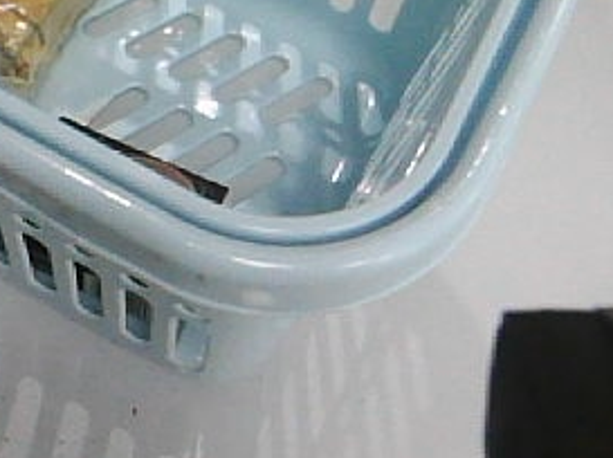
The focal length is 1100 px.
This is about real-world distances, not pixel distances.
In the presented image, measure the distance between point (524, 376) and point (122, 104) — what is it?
1.215ft

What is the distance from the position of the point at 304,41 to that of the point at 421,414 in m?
0.165

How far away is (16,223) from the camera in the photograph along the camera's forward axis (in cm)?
34.6

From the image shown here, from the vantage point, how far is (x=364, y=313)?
444 millimetres

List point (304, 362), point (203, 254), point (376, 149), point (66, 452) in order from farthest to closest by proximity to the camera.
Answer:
point (376, 149) → point (304, 362) → point (66, 452) → point (203, 254)

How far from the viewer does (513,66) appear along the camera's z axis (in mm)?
275

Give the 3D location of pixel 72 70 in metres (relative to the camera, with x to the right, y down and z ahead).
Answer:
(-0.099, -0.067, 0.460)

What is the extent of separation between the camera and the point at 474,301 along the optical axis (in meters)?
0.455

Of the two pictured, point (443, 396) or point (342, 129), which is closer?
point (443, 396)

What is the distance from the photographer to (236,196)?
0.446m

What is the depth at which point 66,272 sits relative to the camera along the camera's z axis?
1.192 feet

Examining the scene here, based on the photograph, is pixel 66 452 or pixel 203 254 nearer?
pixel 203 254

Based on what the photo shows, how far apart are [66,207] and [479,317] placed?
0.797 feet

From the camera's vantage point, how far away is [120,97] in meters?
0.458

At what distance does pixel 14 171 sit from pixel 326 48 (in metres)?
0.259

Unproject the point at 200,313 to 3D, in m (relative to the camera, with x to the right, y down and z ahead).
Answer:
(-0.031, 0.025, 0.330)

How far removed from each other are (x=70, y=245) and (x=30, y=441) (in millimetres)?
100

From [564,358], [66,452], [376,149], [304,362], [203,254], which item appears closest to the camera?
[564,358]

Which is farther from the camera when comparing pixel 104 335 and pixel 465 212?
pixel 104 335

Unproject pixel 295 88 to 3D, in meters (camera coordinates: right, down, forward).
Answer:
(-0.005, -0.060, 0.475)

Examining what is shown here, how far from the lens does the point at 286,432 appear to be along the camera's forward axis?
0.419 meters

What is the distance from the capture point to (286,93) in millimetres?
473

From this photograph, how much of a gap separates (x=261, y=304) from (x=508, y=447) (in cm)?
14.1
